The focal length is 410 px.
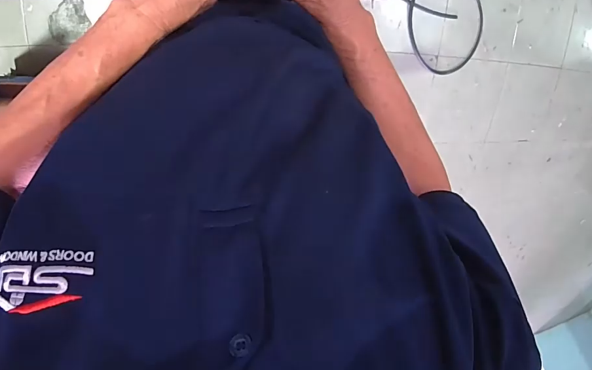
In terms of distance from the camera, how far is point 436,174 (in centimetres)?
42.3

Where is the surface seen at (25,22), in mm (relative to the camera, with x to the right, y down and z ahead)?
(-960, -569, 1122)

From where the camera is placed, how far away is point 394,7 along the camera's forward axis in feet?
4.405

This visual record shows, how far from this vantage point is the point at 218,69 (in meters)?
0.301

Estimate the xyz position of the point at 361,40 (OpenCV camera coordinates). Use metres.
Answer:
(0.072, -0.143, 0.394)

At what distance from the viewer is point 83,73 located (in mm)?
303

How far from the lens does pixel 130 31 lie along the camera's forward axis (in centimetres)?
31.1

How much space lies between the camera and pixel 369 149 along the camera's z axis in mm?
265

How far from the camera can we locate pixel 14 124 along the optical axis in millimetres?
288

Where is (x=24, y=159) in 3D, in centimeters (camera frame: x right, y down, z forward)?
(-22.9, -1.4, 28.8)

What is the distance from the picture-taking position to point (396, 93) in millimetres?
409

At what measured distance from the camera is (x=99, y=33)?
30.2cm
